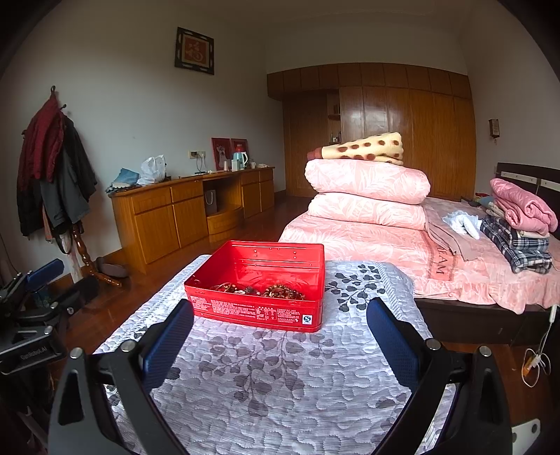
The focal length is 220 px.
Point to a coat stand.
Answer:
(83, 252)

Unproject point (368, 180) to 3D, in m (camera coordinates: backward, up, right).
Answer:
(-0.944, 0.280, 0.422)

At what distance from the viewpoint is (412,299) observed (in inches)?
15.04

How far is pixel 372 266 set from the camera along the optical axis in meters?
0.525

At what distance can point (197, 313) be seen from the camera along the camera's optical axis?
14.51 inches

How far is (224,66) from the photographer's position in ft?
7.611

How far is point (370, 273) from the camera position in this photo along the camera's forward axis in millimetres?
497

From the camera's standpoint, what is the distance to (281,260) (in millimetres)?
546

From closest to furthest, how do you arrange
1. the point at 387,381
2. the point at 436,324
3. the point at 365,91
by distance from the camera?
the point at 387,381 < the point at 436,324 < the point at 365,91

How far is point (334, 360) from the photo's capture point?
0.271 m

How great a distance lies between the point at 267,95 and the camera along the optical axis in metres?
3.396

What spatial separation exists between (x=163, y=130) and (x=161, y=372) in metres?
2.457

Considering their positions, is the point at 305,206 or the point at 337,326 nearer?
the point at 337,326

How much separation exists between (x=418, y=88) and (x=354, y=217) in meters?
3.107

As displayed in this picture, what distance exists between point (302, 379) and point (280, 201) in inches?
147.50

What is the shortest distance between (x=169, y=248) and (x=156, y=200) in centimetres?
42.8

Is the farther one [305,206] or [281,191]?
[281,191]

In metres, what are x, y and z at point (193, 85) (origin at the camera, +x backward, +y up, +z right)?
(-1.996, 1.884, -1.070)
